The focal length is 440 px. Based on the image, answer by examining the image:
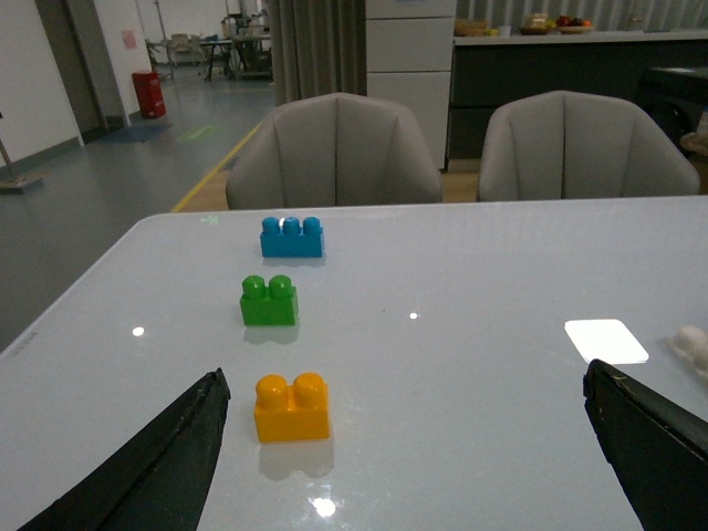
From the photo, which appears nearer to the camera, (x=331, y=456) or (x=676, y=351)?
(x=331, y=456)

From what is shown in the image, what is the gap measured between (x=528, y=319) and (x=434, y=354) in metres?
0.139

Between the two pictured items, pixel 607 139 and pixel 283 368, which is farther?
pixel 607 139

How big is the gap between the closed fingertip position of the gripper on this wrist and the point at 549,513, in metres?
0.316

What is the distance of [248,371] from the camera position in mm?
480

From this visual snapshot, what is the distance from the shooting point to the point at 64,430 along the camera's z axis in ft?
1.386

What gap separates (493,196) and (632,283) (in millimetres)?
402

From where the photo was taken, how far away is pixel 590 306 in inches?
22.11

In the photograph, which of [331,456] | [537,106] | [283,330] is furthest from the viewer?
[537,106]

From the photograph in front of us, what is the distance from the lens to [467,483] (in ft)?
1.172

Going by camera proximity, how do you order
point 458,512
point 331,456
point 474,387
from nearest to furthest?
1. point 458,512
2. point 331,456
3. point 474,387

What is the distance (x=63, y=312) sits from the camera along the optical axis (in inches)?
23.52

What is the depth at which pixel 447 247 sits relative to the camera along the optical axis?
726 millimetres

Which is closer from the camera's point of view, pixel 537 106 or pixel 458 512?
pixel 458 512

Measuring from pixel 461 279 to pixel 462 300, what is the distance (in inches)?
2.23

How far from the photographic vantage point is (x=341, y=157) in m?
0.975

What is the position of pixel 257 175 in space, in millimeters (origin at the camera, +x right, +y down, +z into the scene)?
(-210, -210, 962)

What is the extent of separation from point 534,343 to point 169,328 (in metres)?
0.442

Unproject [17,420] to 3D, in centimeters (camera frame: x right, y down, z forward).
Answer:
(-33.6, 14.9, 43.6)

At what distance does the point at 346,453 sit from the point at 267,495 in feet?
0.243

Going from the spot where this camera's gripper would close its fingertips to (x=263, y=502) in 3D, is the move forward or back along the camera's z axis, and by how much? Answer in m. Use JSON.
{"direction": "forward", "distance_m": 0.247}

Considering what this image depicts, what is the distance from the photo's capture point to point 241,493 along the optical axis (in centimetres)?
35.4

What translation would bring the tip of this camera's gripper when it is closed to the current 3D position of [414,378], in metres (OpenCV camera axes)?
(0.054, 0.091, 0.361)

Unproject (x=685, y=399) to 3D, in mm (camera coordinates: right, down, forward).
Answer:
(313, 121, 413)

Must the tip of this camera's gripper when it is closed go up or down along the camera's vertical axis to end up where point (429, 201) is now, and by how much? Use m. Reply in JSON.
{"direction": "up", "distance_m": 0.171}

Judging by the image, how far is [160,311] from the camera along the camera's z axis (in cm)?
58.8

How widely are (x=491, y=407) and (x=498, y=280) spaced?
246 mm
